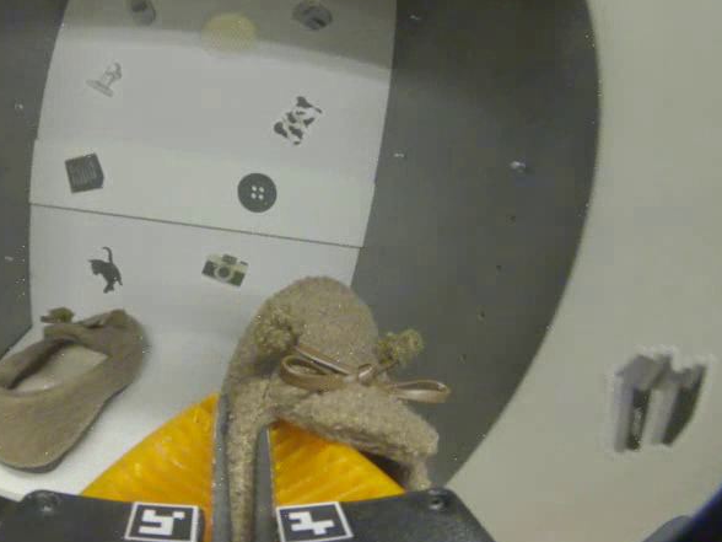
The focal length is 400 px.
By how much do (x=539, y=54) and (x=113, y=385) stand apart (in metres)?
0.390

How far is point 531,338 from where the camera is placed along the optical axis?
188 mm

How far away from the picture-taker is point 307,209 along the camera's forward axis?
0.390 m

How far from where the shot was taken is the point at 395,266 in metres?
0.340

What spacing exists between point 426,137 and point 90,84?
1.046 ft

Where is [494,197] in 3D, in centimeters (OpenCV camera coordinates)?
(8.3, -4.8, 23.1)

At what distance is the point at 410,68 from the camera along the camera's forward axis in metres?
0.341

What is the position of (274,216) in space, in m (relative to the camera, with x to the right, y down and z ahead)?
(-0.083, -0.060, 0.381)

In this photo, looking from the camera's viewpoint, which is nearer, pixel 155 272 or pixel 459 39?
pixel 459 39

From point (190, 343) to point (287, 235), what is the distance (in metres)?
0.165

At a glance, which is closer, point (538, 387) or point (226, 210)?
point (538, 387)

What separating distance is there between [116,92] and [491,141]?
332mm

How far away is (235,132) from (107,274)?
8.19 inches

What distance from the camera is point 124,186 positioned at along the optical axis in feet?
1.058

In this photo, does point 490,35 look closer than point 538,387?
No

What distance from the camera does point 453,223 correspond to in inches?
10.64

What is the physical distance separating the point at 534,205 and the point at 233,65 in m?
0.310

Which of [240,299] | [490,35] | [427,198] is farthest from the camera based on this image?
[240,299]

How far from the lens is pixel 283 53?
342 mm

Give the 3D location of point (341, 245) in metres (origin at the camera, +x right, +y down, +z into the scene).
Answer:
(-0.019, -0.030, 0.412)

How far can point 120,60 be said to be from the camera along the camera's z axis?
28.6cm

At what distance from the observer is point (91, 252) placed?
0.329 metres

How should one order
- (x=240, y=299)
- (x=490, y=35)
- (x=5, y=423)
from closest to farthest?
(x=5, y=423)
(x=490, y=35)
(x=240, y=299)
